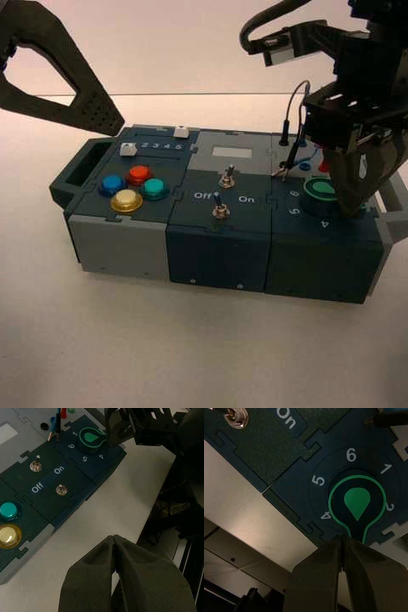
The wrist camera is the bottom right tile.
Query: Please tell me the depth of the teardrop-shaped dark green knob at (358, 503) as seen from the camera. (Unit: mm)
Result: 129 mm
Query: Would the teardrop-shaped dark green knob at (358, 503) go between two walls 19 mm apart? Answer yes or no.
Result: no
